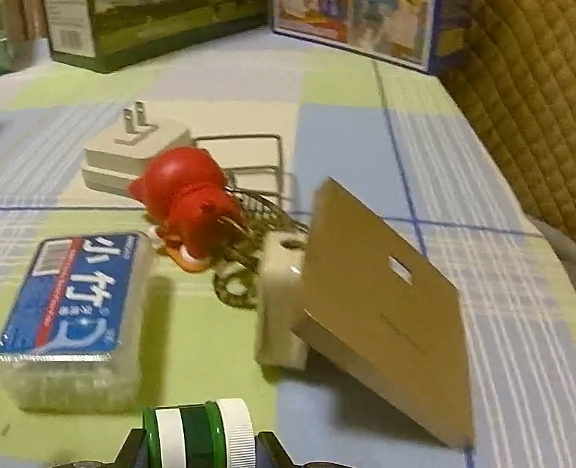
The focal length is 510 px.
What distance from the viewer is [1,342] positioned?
0.560 ft

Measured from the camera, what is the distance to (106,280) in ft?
0.657

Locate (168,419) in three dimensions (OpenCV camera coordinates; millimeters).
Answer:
(-31, 49, 129)

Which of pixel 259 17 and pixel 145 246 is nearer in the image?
pixel 145 246

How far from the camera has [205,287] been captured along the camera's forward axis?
24.8 centimetres

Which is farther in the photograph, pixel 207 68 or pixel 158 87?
pixel 207 68

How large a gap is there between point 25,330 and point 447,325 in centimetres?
17.4

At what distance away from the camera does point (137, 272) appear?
20.9cm

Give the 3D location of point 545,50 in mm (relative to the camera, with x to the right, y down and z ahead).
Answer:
(353, -258, 610)

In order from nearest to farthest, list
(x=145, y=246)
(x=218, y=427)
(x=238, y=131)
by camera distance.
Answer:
(x=218, y=427)
(x=145, y=246)
(x=238, y=131)

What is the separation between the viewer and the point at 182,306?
23.6 centimetres

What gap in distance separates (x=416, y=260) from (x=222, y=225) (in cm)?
9.4

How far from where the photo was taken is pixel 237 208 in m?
0.258

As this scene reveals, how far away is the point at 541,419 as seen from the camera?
0.192 metres

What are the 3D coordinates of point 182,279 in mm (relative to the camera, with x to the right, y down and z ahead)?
(-52, 22, 251)

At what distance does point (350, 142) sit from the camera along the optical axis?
386mm

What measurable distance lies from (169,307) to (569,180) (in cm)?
67.7

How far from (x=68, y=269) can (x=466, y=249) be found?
21.1cm

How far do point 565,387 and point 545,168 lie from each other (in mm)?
571

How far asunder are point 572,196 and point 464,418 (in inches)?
25.77

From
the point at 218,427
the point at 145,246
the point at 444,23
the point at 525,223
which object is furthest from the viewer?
the point at 444,23

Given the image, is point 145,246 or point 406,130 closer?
point 145,246

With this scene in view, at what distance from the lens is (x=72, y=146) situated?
0.373m
